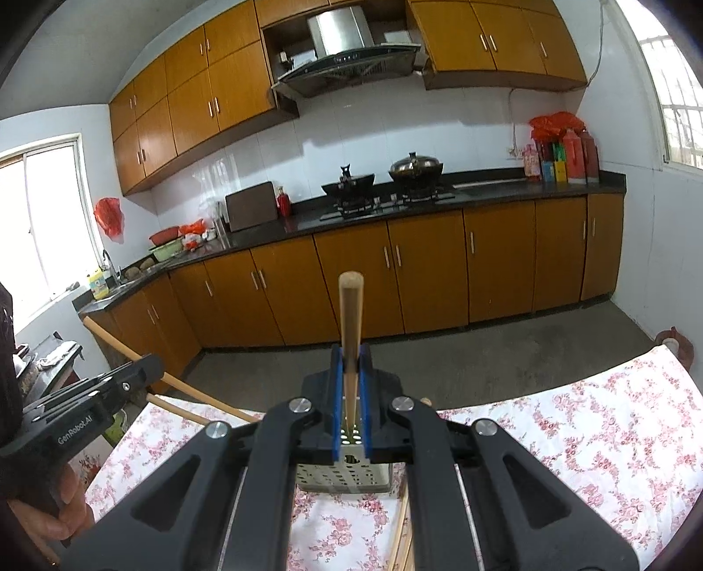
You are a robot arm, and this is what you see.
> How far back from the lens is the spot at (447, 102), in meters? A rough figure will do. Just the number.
1.42
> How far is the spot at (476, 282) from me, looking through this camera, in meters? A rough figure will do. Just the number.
1.34
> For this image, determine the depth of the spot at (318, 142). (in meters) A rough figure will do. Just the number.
1.67
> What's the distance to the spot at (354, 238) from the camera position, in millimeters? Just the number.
1338
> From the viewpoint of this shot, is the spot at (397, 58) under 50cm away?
No.
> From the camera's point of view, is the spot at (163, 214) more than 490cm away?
No.
